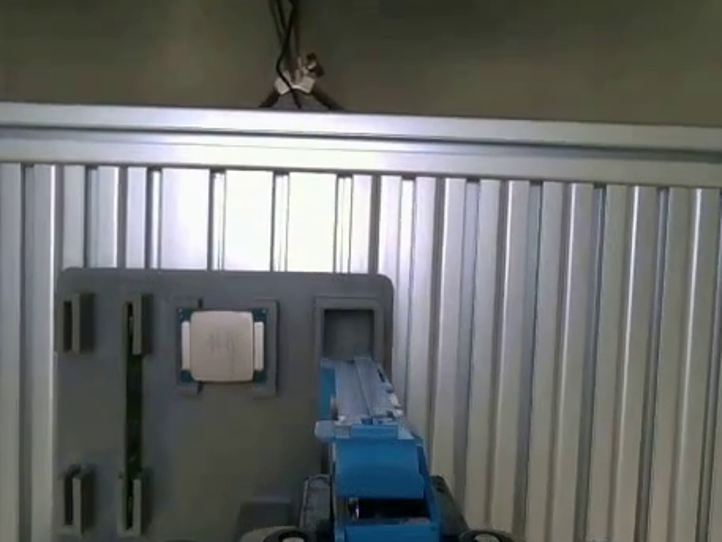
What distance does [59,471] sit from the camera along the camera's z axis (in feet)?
1.22

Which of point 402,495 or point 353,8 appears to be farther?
point 353,8

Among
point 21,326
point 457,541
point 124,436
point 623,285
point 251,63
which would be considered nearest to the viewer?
point 457,541

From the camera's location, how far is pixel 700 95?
1268 millimetres

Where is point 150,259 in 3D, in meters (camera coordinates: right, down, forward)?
(-0.131, -0.007, 0.382)

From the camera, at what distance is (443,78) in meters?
1.23

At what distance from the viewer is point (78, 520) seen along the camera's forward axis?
350 mm

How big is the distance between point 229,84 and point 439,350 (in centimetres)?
96.1

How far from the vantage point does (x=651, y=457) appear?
1.315 feet

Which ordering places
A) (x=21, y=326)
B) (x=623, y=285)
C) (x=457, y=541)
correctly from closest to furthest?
(x=457, y=541) → (x=21, y=326) → (x=623, y=285)

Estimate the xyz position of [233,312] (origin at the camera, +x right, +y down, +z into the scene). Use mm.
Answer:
(-76, 25, 364)

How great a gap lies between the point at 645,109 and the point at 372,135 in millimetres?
1051

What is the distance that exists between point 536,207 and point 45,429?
0.34m

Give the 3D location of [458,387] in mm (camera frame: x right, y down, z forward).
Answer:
(62, 74, 394)

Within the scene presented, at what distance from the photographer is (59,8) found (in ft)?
3.90

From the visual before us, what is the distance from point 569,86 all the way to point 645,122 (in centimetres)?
16.7

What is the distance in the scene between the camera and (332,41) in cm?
121.8

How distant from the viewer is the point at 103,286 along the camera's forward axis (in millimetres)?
372

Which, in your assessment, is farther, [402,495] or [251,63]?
[251,63]

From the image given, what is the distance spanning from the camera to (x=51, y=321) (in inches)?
14.87

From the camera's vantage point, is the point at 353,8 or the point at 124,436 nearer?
the point at 124,436

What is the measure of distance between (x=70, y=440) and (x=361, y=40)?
1028 millimetres

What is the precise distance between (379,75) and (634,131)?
2.897ft
